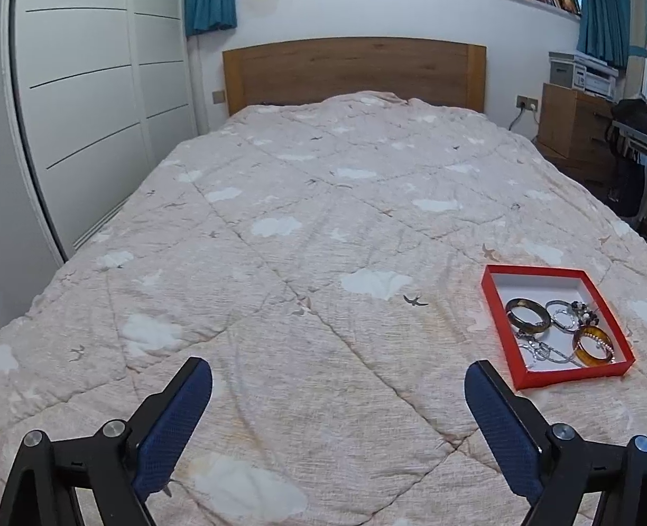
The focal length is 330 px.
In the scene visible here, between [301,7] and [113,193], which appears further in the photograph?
[301,7]

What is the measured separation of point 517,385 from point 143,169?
1629mm

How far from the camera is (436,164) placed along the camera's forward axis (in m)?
0.97

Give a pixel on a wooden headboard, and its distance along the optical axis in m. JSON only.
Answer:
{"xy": [352, 69], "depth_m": 1.631}

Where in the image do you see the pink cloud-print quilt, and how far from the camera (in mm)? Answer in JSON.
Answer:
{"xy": [310, 238], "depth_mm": 610}

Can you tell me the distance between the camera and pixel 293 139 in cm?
120.4

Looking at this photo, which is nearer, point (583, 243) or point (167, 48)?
point (583, 243)

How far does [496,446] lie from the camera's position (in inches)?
2.97

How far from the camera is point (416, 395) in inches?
13.22

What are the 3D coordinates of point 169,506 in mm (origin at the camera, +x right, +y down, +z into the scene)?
(-158, 242, 232)

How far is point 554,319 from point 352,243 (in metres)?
0.37

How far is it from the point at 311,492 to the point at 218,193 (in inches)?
29.79

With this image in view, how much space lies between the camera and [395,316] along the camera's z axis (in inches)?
17.11

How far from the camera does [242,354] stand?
0.40 meters

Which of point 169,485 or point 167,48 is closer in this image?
point 169,485

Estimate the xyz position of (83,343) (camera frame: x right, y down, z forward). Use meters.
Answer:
(-0.387, 0.125, 0.409)

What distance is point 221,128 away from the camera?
1.46 m

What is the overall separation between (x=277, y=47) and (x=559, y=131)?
175.1 centimetres

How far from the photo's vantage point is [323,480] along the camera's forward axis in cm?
27.2
